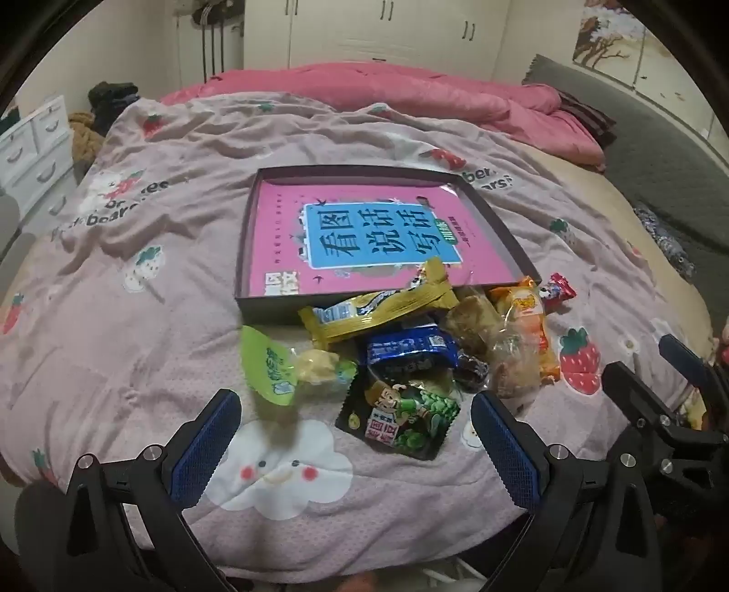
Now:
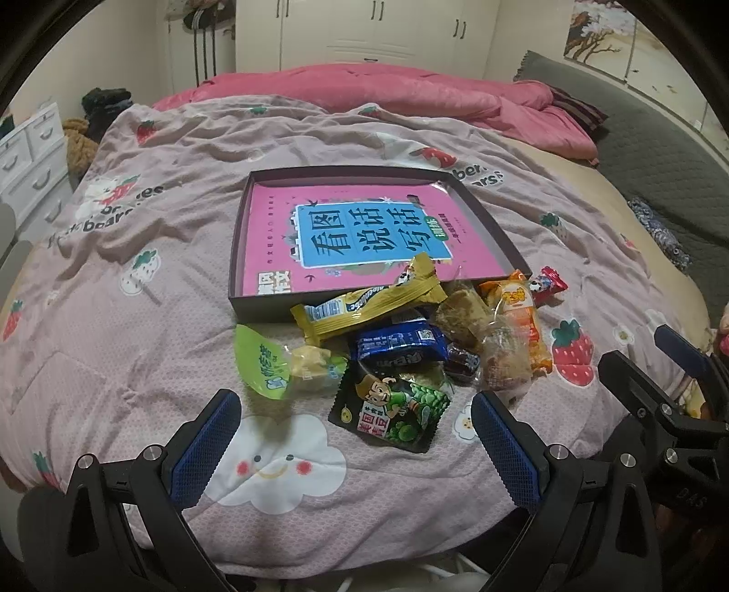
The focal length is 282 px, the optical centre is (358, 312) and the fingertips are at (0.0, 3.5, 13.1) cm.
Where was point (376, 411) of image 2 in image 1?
[385, 418]
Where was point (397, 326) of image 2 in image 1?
[408, 331]
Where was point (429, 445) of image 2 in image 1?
[437, 453]
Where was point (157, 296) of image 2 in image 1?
[161, 294]
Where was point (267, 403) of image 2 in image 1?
[273, 408]
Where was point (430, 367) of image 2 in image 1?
[440, 374]
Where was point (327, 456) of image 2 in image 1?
[334, 463]
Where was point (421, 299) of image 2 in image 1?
[433, 304]
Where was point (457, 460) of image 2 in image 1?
[464, 468]
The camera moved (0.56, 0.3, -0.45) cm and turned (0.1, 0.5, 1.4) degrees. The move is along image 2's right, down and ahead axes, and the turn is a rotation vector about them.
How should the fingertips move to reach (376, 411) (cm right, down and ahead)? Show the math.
Same point in image 1: (385, 418)
Lens distortion: small
Corrected for the turn = (385, 418) rotated by (-0.1, -0.5, -1.4) degrees = (385, 418)
Shift in x = 385 - 376 = 9 px, too small to triangulate
Depth ≈ 17.3 cm
Right of the camera ≈ 1.1 cm
Down from the camera ≈ 6.3 cm
From the fingertips = (right, down, depth) - fingertips = (1.1, 6.3, 17.3) - (0.0, 3.5, 13.1) = (1.1, 2.8, 4.2) cm
Between the fingers? no
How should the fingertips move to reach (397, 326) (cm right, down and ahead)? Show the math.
Same point in image 1: (408, 331)
Lens distortion: small
Corrected for the turn = (408, 331) rotated by (-0.1, -0.5, -1.4) degrees = (406, 330)
Shift in x = 406 - 397 = 9 px, too small to triangulate
Depth ≈ 20.7 cm
Right of the camera = (x - centre x) · depth / focal length = (397 - 358) · 20.7 / 282 = 2.9 cm
Down from the camera = (y - centre y) · depth / focal length = (326 - 312) · 20.7 / 282 = 1.0 cm
From the fingertips = (right, down, depth) - fingertips = (2.9, 1.0, 20.7) - (0.0, 3.5, 13.1) = (2.9, -2.5, 7.6) cm
Between the fingers? no
